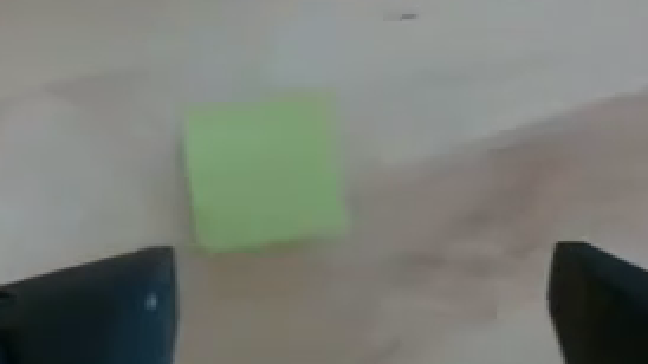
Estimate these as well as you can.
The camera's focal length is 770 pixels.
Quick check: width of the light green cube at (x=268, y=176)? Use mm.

32 mm

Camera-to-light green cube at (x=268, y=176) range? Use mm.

156 mm

